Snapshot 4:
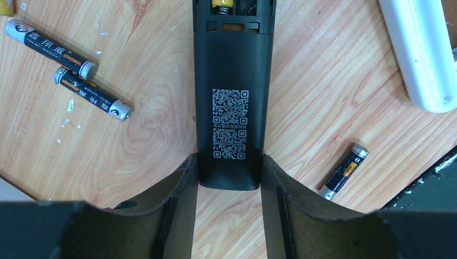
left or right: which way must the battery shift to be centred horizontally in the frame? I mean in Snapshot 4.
right
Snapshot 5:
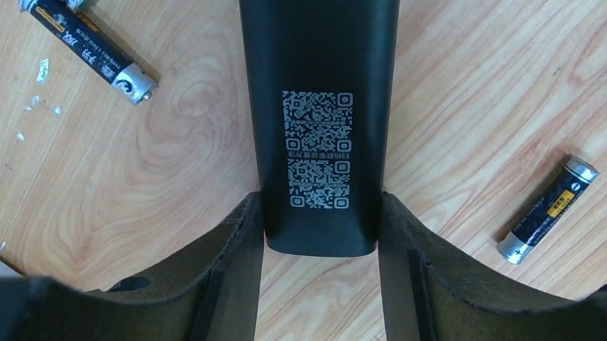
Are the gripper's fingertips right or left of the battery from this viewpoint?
right
